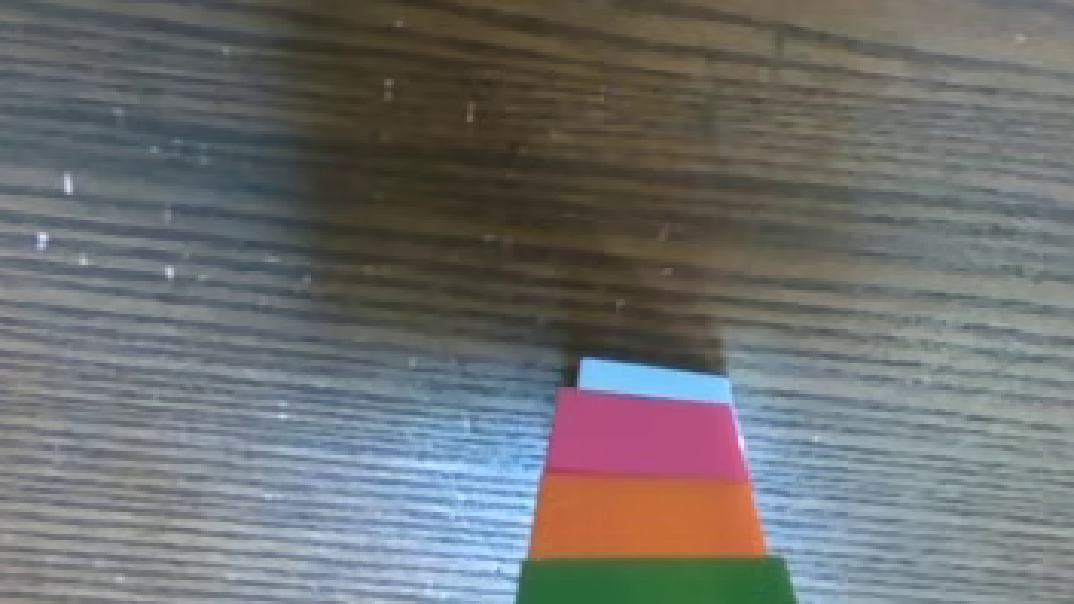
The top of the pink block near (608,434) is 49 millimeters above the table.
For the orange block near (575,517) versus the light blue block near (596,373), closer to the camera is the orange block.
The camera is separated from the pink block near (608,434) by 138 millimeters.
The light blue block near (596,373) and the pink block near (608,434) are 31 millimeters apart.
